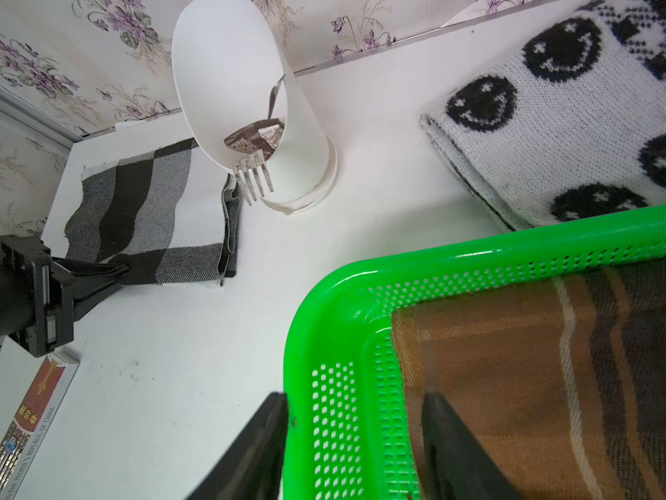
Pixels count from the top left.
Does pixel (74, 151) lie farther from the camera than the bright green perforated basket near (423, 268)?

Yes.

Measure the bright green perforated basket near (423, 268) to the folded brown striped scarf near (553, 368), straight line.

4.8 inches.

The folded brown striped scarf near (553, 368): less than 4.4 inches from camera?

No.

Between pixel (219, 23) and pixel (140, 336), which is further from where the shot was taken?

Pixel (140, 336).

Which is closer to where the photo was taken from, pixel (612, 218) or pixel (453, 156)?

Pixel (612, 218).

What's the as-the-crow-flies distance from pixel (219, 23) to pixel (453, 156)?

9.7 inches.

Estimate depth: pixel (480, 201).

11.2 inches.

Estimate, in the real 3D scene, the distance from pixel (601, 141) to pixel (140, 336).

21.5 inches.

